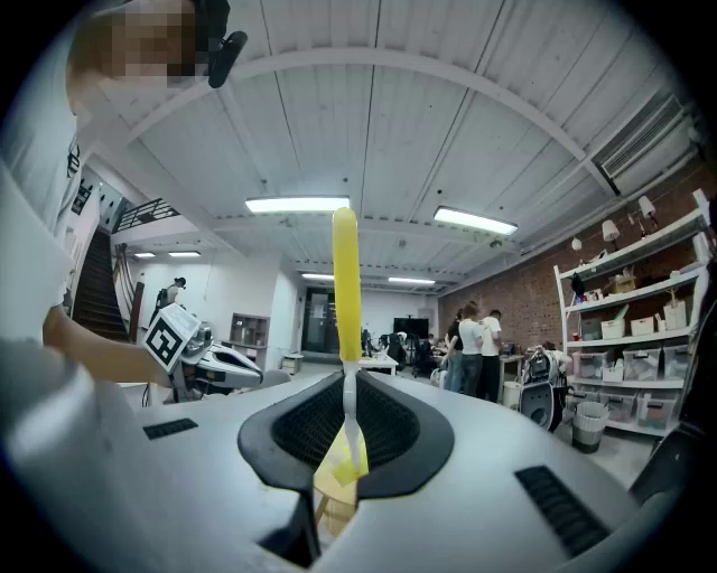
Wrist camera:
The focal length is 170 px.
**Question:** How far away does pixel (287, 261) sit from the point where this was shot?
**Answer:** Approximately 12.6 feet

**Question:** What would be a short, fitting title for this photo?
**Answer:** Gripper view of a busy workshop

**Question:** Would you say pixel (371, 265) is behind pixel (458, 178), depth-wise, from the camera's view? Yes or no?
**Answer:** Yes

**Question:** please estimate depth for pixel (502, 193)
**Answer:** Approximately 5.1 feet

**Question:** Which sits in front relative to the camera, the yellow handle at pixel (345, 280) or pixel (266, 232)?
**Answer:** The yellow handle at pixel (345, 280)

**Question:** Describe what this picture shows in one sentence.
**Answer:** A fisheye view from a gripper shows a yellow-handled tool upright between its jaws, with people, shelves of bins and a brick wall in the room behind.

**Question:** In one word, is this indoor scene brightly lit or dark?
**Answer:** Bright

